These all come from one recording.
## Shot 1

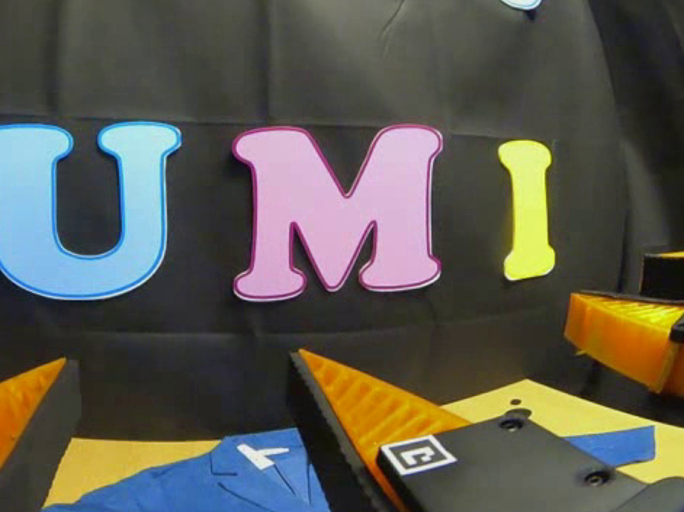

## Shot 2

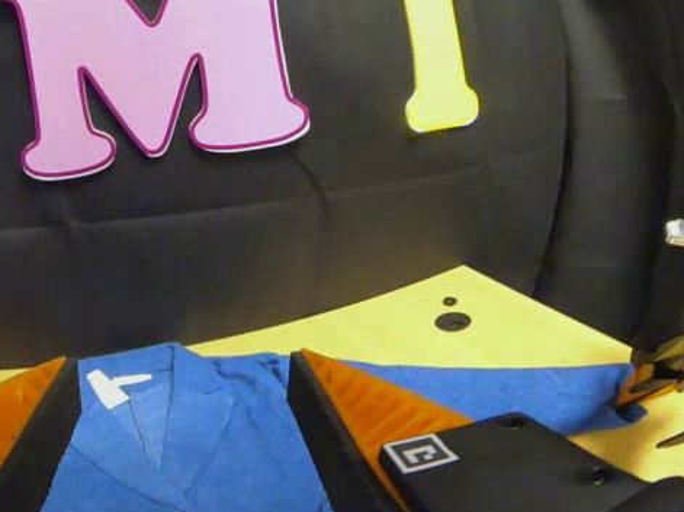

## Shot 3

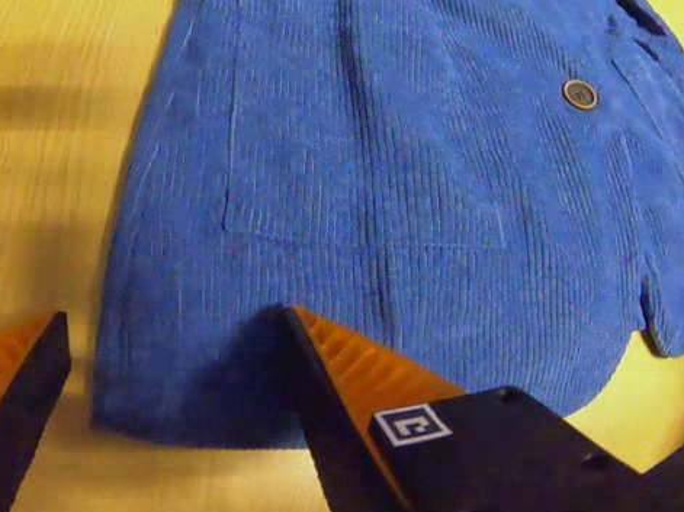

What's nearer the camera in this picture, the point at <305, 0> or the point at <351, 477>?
The point at <351, 477>.

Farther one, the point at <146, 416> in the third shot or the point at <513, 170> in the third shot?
The point at <513, 170> in the third shot.

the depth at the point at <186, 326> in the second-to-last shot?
67.9 cm.

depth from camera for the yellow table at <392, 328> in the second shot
73.4 cm.

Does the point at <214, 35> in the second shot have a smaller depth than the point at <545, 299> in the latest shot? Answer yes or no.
No.

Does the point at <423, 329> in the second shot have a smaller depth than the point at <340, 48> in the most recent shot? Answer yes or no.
No.

